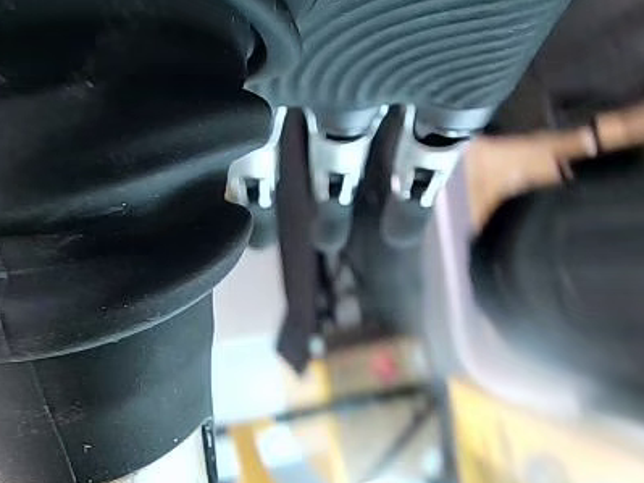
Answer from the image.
depth order pixel 347,189 vs pixel 407,36 - farther	Pixel 347,189.
depth order pixel 434,180 vs pixel 436,54 - farther	Pixel 434,180.
pixel 170,462 z-depth	7.6 cm.
pixel 146,430 range from camera	7.1 cm.
pixel 236,92 camera range	6.7 cm.
pixel 434,180 → pixel 347,189 length	3.0 cm.
